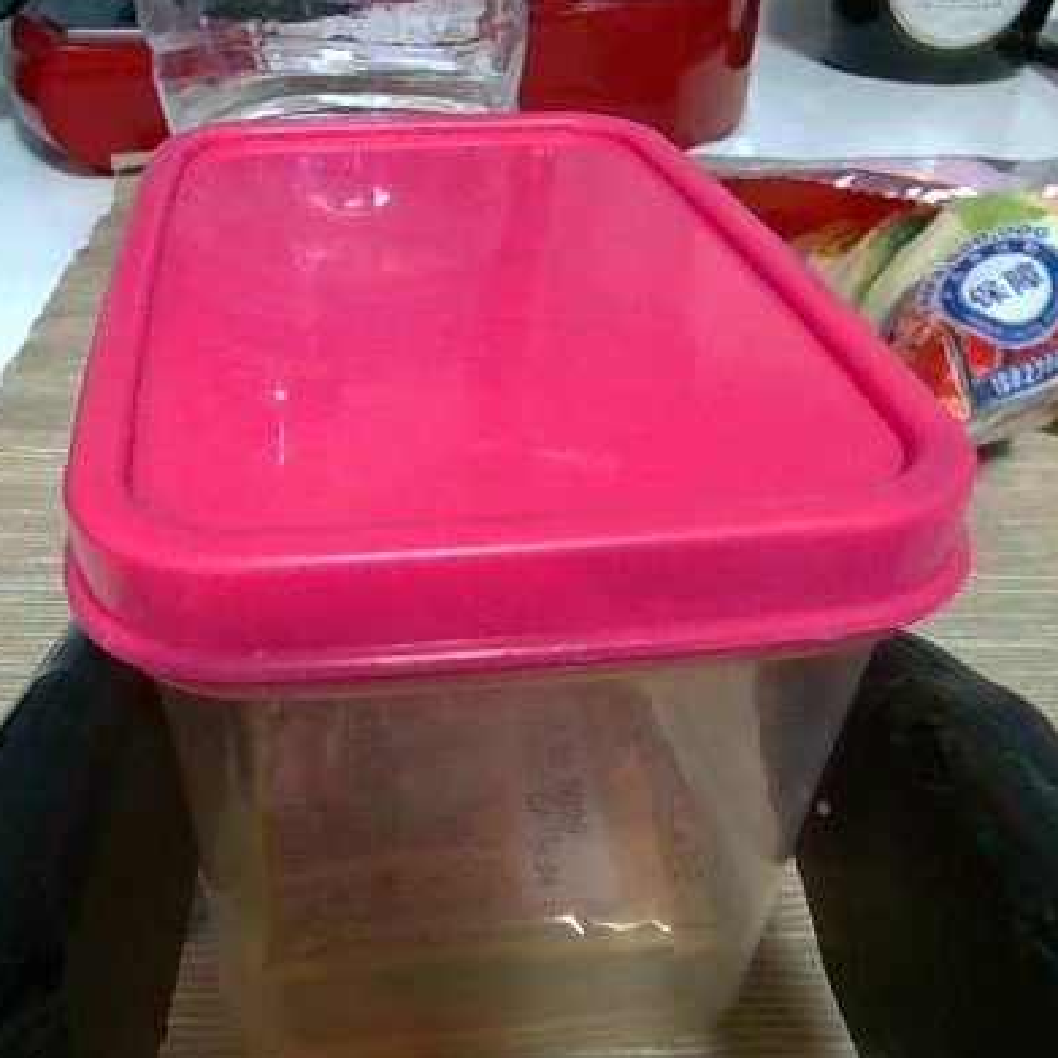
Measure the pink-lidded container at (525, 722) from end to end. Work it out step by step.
Physical size: about 10.9 cm
Opposite edges: (510, 117), (534, 1051)
Size in the image = sqrt((534 - 510)^2 + (1051 - 117)^2) = 934 px
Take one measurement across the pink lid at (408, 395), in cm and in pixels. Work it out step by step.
Physical size: about 6.3 cm
Opposite edges: (81, 414), (905, 368)
Size in the image = sqrt((905 - 81)^2 + (414 - 368)^2) = 825 px
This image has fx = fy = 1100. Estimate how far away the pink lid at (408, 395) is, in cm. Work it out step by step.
Distance from the camera = focal length * physical size / size in the image = 1100 * 6.3 / 825 = 8.4 cm
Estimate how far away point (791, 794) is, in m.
0.086
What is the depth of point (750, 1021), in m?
0.113
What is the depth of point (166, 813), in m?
0.084
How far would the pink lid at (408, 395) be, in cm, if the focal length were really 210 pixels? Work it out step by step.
Distance from the camera = focal length * physical size / size in the image = 210 * 6.3 / 825 = 1.6 cm
